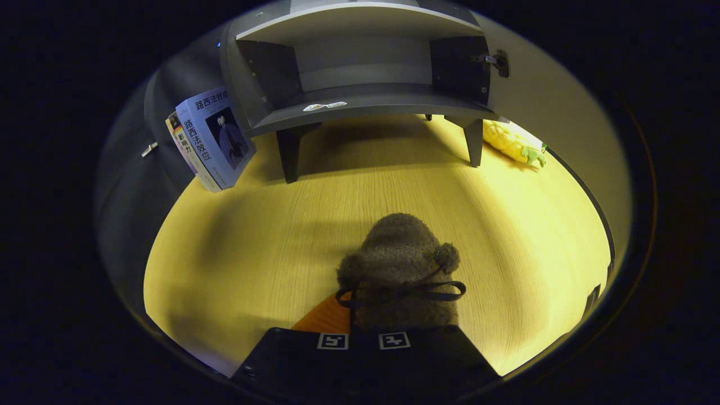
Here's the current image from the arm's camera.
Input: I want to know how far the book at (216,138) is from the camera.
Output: 256 millimeters
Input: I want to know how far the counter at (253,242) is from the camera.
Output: 216 millimeters
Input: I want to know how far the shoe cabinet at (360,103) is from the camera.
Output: 192 millimeters
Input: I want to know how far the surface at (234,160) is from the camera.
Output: 325 millimeters
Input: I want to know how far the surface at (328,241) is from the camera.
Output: 210 millimeters
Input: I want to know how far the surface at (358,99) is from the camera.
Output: 211 millimeters
